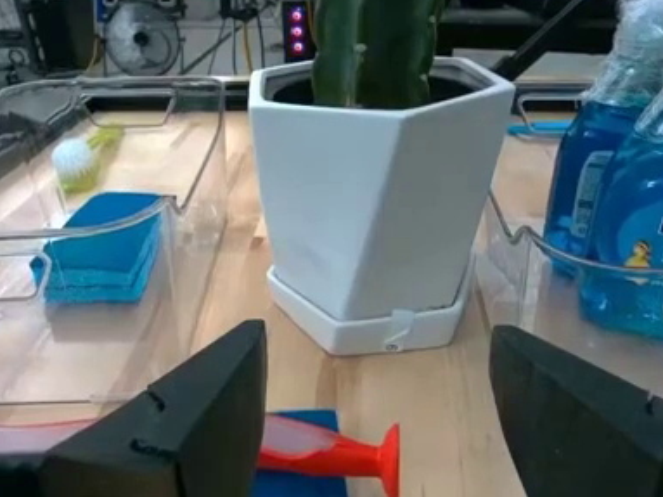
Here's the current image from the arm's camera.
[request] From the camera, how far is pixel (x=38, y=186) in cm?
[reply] ~50.2 centimetres
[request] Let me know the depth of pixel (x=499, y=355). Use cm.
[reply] ~10.1 centimetres
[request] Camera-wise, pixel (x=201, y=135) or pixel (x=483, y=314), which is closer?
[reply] pixel (x=483, y=314)
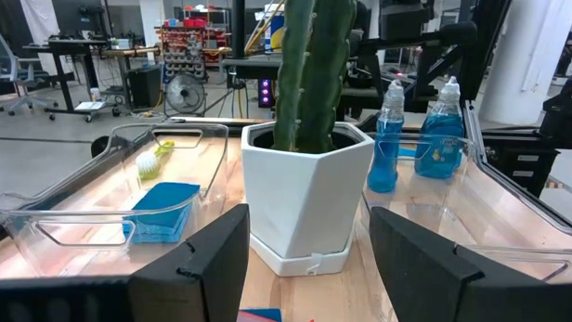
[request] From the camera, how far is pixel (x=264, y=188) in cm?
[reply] ~30.1 centimetres
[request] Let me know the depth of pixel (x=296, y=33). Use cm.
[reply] ~25.9 centimetres
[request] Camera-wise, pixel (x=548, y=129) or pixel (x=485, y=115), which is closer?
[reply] pixel (x=548, y=129)
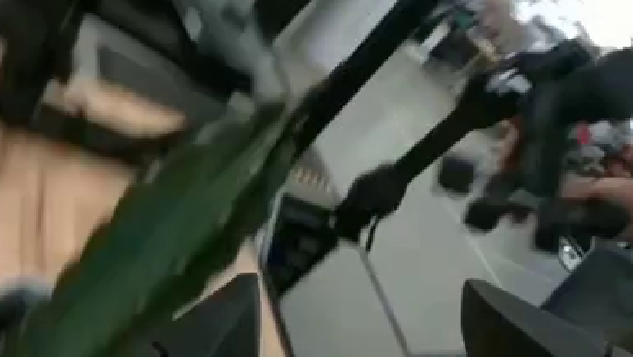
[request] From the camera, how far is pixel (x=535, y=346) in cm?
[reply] ~7.6 centimetres
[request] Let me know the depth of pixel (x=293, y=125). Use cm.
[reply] ~26.1 centimetres
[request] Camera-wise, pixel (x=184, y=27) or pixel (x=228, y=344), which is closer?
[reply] pixel (x=228, y=344)
